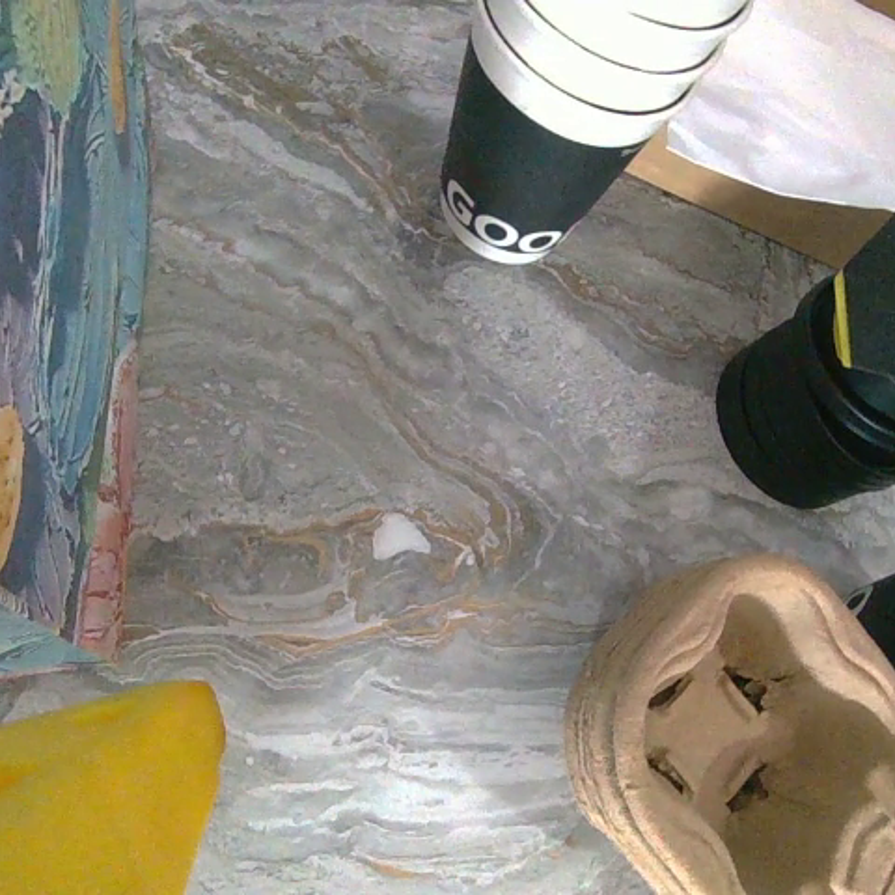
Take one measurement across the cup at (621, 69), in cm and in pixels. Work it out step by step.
Real size ≈ 6.5 cm
Endpoints: (502, 38), (690, 87)
Apparent size = √((690 − 502)² + (87 − 38)²) = 194 px
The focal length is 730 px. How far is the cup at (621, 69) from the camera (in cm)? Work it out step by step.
Depth = focal length × real size ÷ apparent size = 730 × 6.5 ÷ 194 = 24.5 cm
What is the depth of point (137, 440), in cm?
25.7
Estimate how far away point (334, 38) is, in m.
0.352
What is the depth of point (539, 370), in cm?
32.9
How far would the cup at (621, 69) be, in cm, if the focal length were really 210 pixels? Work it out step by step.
Depth = focal length × real size ÷ apparent size = 210 × 6.5 ÷ 194 = 7.0 cm
